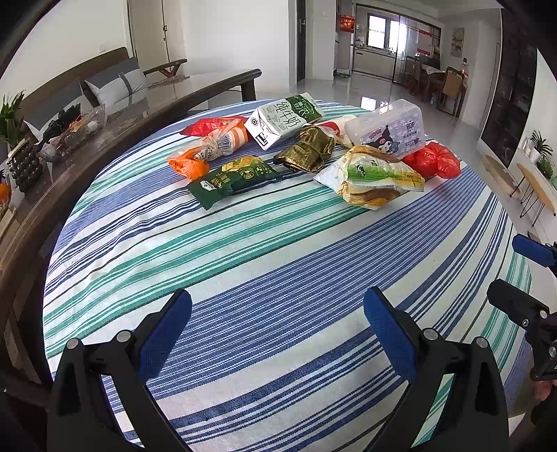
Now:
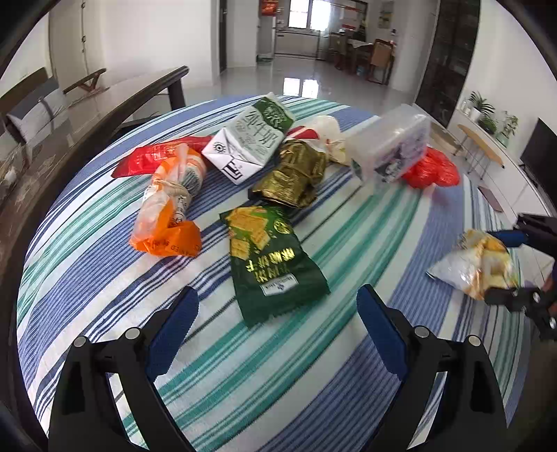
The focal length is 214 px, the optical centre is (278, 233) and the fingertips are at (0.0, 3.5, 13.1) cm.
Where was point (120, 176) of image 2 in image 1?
[186, 135]
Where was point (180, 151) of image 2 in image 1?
[230, 123]
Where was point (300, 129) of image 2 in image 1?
[324, 121]
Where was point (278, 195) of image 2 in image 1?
[296, 162]
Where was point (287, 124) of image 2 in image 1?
[313, 116]
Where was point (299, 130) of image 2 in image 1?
[323, 122]
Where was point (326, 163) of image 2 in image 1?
[334, 145]
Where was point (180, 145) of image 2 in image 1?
[232, 121]
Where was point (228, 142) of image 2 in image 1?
[260, 118]
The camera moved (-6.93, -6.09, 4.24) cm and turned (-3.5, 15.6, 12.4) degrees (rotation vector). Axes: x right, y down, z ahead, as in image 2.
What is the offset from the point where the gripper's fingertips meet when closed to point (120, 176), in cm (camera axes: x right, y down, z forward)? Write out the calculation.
Same point in image 1: (186, 135)
Lens distortion: too large to triangulate
Depth by eye ≈ 15.7 cm
Right of the camera ≈ -14.9 cm
Down from the camera ≈ -5.4 cm
From the fingertips = (right, down, depth) - fingertips = (-14.9, -5.4, 15.7) - (0.0, 3.5, 13.1) = (-14.9, -8.9, 2.6) cm
If I closed now, would that point be between the fingertips? no
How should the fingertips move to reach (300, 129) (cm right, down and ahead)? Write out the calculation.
Same point in image 1: (324, 121)
Lens distortion: large, but it has little effect on this depth
Without the rotation = (324, 121) rotated by (3.5, -15.6, -12.4) degrees = (239, 103)
Parallax in x = 239 - 300 = -61 px
Pixels from centre = 239 - 278 = -39 px
Depth = (focal length × move right - pixels from centre × move ahead) / parallax = (214 × (-6.93) - (-39) × 4.24) / (-61) = (-1483.02 - (-165.36)) / (-61) = -1317.66 / (-61) = 21.6 cm
Right of the camera ≈ 2.4 cm
Down from the camera ≈ -11.5 cm
From the fingertips = (right, down, depth) - fingertips = (2.4, -11.5, 21.6) - (0.0, 3.5, 13.1) = (2.4, -15.0, 8.5) cm
If I closed now, would that point be between the fingertips? no
